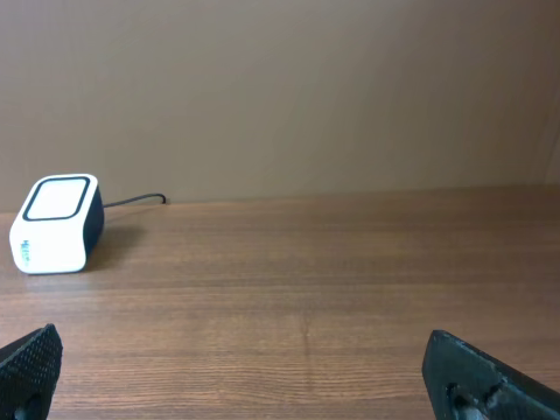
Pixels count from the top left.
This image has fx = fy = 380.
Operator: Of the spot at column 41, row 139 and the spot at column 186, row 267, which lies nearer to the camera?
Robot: The spot at column 186, row 267 is nearer the lens.
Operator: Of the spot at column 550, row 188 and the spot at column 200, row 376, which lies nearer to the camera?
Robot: The spot at column 200, row 376 is nearer the lens.
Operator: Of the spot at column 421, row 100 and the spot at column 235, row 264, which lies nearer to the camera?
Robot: The spot at column 235, row 264 is nearer the lens.
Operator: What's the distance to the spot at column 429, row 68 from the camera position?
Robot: 58.1 cm, roughly.
